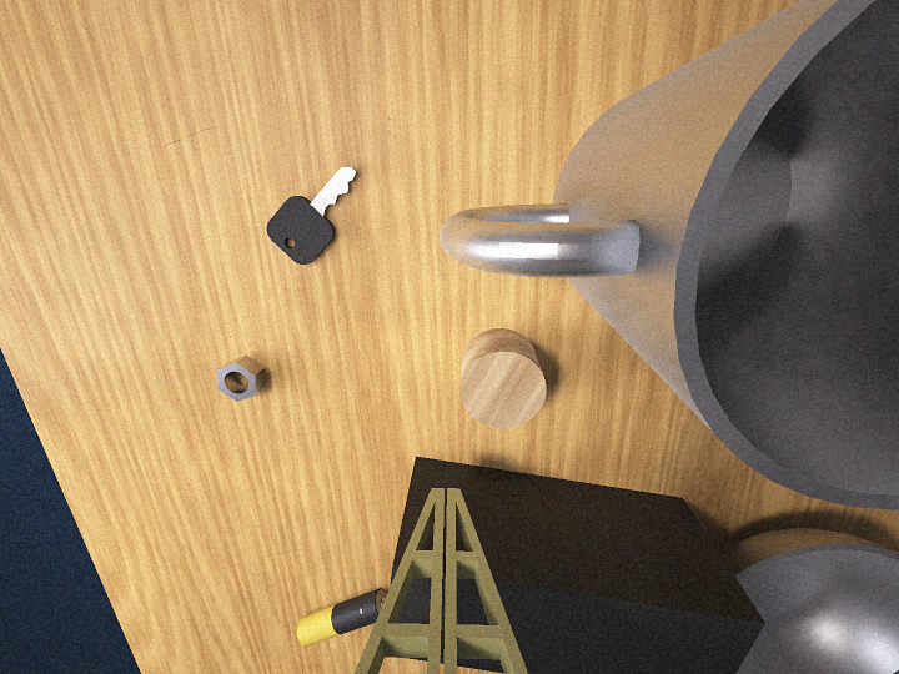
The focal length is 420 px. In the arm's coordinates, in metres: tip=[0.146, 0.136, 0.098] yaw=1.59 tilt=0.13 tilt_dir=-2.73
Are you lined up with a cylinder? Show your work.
Cylinder: pixel (501, 378)
Going straight down, the gripper lands at: (450, 436)
Error right in the image: about 0.019 m
Error up in the image: about 0.042 m
Image right, in the arm's axes = (cos(yaw), sin(yaw)) = (cos(1.59), sin(1.59)) = (-0.019, 1.000)
Image up, in the arm's axes = (-sin(yaw), cos(yaw)) = (-1.000, -0.019)
Move = error right * image right + error up * image up = 0.019 * (-0.019, 1.000) + 0.042 * (-1.000, -0.019) = (-0.042, 0.018) m
New position = tip + move = (0.146, 0.136) + (-0.042, 0.018) = (0.104, 0.154) m
Length of the move = sqrt((-0.042)^2 + 0.018^2) = 0.046 m
Lined up (within 0.02 m)? 0.046 >= 0.02, so no
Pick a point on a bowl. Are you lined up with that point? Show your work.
Bowl: pixel (819, 602)
Going straight down, the gripper lands at: (450, 436)
Error right in the image: about 0.181 m
Error up in the image: about -0.081 m
Image right, in the arm's axes = (cos(yaw), sin(yaw)) = (cos(1.59), sin(1.59)) = (-0.019, 1.000)
Image up, in the arm's axes = (-sin(yaw), cos(yaw)) = (-1.000, -0.019)
Move = error right * image right + error up * image up = 0.181 * (-0.019, 1.000) + (-0.081) * (-1.000, -0.019) = (0.078, 0.183) m
New position = tip + move = (0.146, 0.136) + (0.078, 0.183) = (0.224, 0.319) m
Length of the move = sqrt(0.078^2 + 0.183^2) = 0.199 m
Lined up (within 0.02 m)? 0.199 >= 0.02, so no
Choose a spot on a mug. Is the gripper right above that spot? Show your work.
Mug: pixel (766, 247)
Going straight down, the gripper lands at: (450, 436)
Error right in the image: about 0.112 m
Error up in the image: about 0.087 m
Image right, in the arm's axes = (cos(yaw), sin(yaw)) = (cos(1.59), sin(1.59)) = (-0.019, 1.000)
Image up, in the arm's axes = (-sin(yaw), cos(yaw)) = (-1.000, -0.019)
Move = error right * image right + error up * image up = 0.112 * (-0.019, 1.000) + 0.087 * (-1.000, -0.019) = (-0.089, 0.110) m
New position = tip + move = (0.146, 0.136) + (-0.089, 0.110) = (0.057, 0.246) m
Length of the move = sqrt((-0.089)^2 + 0.110^2) = 0.141 m
Lined up (within 0.02 m)? 0.141 >= 0.02, so no
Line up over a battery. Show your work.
Battery: pixel (341, 618)
Going straight down, the gripper lands at: (450, 436)
Error right in the image: about -0.054 m
Error up in the image: about -0.105 m
Image right, in the arm's axes = (cos(yaw), sin(yaw)) = (cos(1.59), sin(1.59)) = (-0.019, 1.000)
Image up, in the arm's axes = (-sin(yaw), cos(yaw)) = (-1.000, -0.019)
Move = error right * image right + error up * image up = -0.054 * (-0.019, 1.000) + (-0.105) * (-1.000, -0.019) = (0.106, -0.052) m
New position = tip + move = (0.146, 0.136) + (0.106, -0.052) = (0.252, 0.084) m
Length of the move = sqrt(0.106^2 + (-0.052)^2) = 0.118 m
Lined up before the move (within 0.02 m)? 0.118 >= 0.02, so no
